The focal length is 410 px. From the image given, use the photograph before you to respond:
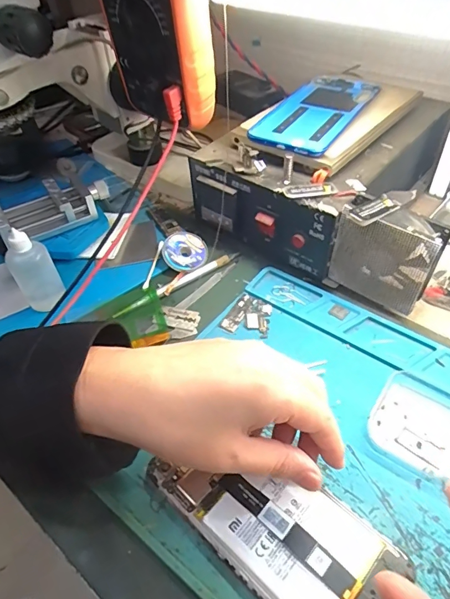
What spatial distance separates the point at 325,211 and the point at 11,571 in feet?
3.399

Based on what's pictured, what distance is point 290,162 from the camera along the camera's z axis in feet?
1.157

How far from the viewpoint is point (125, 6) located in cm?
29.5

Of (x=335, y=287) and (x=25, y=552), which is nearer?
(x=335, y=287)

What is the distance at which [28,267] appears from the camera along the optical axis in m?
0.361

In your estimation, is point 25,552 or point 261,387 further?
point 25,552

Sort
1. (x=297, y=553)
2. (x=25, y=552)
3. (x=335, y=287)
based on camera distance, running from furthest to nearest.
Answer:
(x=25, y=552) → (x=335, y=287) → (x=297, y=553)

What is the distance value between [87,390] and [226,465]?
0.082 m

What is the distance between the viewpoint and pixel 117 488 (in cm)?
27.7

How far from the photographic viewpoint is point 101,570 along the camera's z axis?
0.818 ft

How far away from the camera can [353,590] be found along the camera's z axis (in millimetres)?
225

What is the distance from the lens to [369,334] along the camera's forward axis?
0.352 m

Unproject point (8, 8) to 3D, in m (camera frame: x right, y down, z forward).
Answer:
(-0.156, -0.210, 0.298)

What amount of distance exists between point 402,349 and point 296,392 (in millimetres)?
166

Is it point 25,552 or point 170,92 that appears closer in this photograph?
point 170,92

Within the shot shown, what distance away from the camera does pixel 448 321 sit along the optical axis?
1.202 feet

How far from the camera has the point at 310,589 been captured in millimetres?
227

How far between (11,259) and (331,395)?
0.943ft

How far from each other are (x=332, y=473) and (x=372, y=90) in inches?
15.08

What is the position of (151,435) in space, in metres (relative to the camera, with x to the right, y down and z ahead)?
(-0.036, 0.067, 0.203)

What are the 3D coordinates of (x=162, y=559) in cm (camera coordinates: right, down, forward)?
(-3.8, 15.6, 24.7)

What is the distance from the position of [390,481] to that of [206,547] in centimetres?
12.5

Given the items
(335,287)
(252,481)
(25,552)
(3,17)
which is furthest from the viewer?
(25,552)
